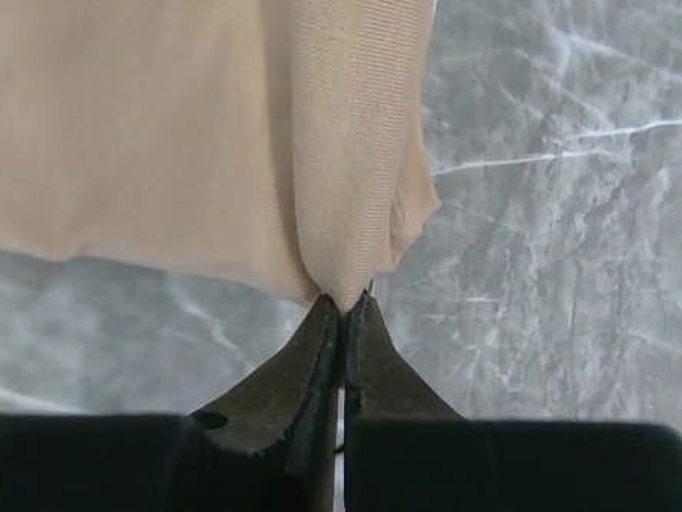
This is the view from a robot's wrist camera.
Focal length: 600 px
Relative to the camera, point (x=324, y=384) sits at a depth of 10cm.
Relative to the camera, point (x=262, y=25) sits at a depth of 18cm.
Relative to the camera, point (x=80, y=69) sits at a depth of 19cm.
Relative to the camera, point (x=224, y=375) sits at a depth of 26cm.
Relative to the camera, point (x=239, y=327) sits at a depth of 25cm.
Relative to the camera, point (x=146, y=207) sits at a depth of 20cm.
